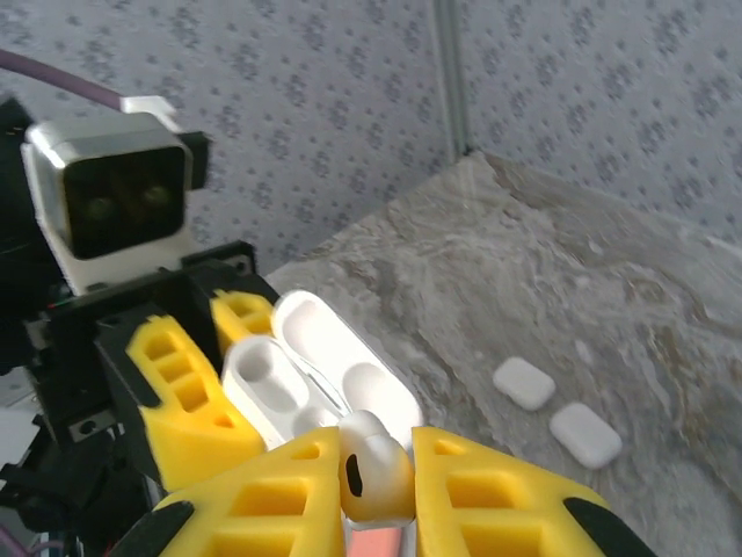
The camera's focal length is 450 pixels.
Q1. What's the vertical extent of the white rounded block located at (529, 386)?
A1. 19 millimeters

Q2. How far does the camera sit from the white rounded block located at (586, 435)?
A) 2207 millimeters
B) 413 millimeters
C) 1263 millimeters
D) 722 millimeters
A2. B

